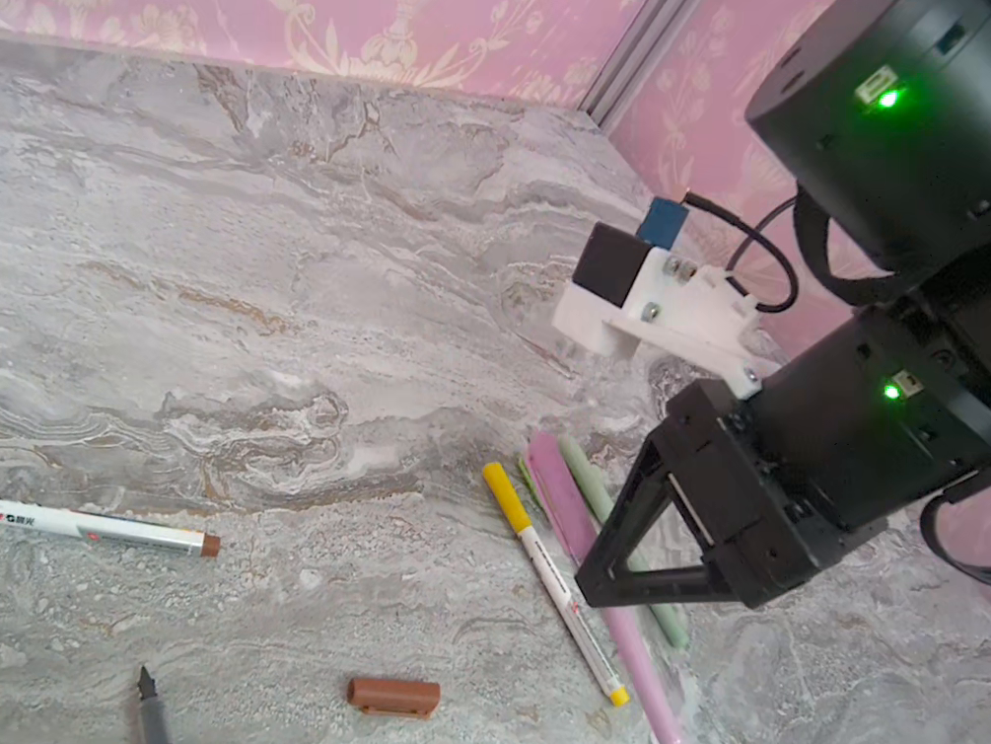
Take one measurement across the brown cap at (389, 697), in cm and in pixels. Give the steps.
Real size ≈ 4.3 cm
Endpoints: (346, 694), (440, 701)
Apparent size = √((440 - 346)² + (701 - 694)²) = 94 px
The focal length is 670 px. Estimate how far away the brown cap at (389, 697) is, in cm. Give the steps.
Distance = focal length × real size / apparent size = 670 × 4.3 / 94 = 30.6 cm
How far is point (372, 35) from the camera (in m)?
0.610
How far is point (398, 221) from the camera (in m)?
0.513
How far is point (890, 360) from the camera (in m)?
0.198
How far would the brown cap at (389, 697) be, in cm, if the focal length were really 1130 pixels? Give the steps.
Distance = focal length × real size / apparent size = 1130 × 4.3 / 94 = 51.7 cm
